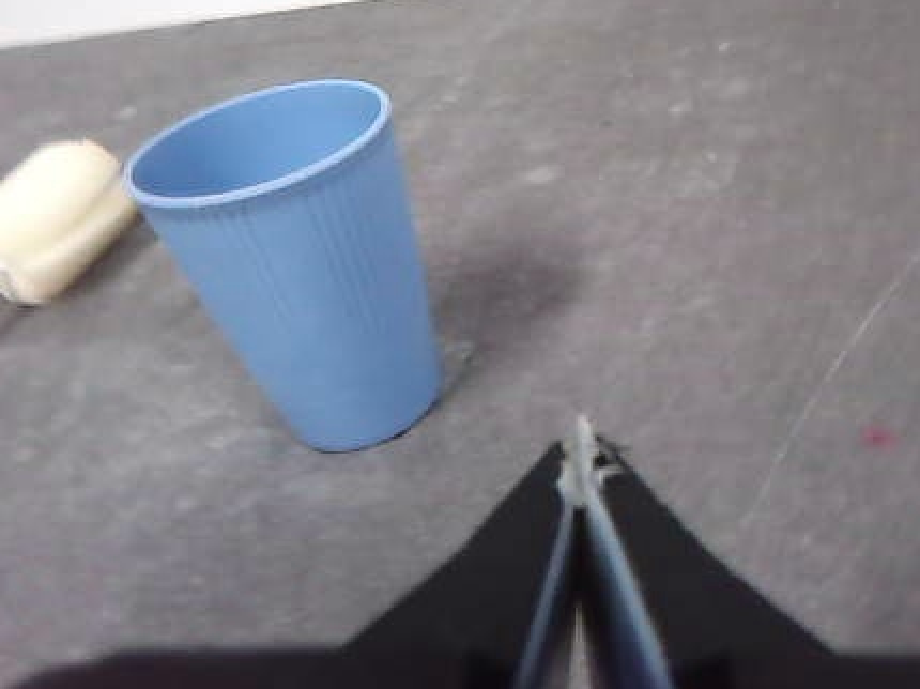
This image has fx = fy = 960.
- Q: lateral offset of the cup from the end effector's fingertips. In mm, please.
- left by 84 millimeters
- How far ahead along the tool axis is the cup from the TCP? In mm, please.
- ~138 millimeters
